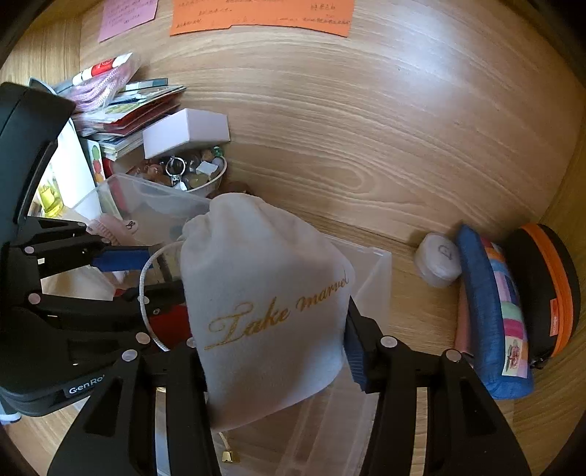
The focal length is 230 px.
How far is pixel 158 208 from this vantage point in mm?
199

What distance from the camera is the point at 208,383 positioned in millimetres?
65

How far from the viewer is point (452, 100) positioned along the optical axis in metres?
0.140

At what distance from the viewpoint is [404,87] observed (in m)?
0.153

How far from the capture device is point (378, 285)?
0.129 m

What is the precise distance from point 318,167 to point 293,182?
0.120 feet

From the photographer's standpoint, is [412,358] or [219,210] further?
[219,210]

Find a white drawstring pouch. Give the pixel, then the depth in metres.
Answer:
(264, 311), 0.076 metres

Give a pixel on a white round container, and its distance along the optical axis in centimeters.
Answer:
[437, 260], 21.4 centimeters

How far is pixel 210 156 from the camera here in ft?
0.719

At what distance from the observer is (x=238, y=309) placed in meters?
0.072

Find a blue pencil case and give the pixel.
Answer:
(491,311)

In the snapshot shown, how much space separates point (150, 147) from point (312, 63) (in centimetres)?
18.1

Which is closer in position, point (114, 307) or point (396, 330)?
point (114, 307)

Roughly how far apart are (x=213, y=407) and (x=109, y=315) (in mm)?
63

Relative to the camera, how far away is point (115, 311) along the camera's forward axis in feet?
0.263

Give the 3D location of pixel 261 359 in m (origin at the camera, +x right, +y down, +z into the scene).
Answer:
(-0.010, 0.042, 0.074)

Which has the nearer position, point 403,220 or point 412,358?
point 412,358

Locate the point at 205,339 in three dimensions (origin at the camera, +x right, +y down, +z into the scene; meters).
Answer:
(-0.029, 0.033, 0.068)

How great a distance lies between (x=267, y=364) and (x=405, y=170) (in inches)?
8.77

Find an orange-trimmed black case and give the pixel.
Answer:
(549, 285)
